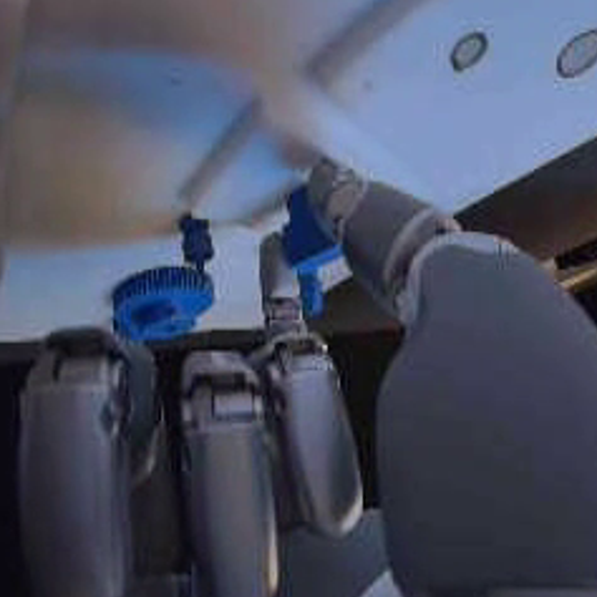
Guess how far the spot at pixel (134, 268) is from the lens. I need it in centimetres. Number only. 17.0
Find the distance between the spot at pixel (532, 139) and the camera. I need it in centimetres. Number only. 13.9
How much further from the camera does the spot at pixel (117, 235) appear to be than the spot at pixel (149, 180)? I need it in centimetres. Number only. 2.3
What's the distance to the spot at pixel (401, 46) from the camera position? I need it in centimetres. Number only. 8.2
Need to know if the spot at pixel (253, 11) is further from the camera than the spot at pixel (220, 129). no
